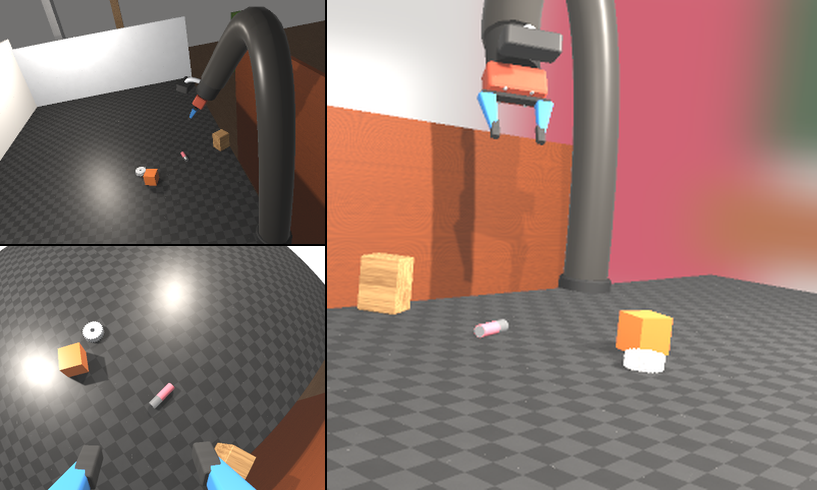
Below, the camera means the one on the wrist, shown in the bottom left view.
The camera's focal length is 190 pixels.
Getting the TCP in line with the block at x=235, y=458 takes 5.2in to the right and 4.5in down.
The gear lies to the gripper's left.
The gap from the gripper tips to the battery is around 8.8in.
To line up on the gear, the camera view shows the gripper should go up.
In the pointing direction, the distance still to close between the jaws and the block at x=235, y=458 is 4.4in.
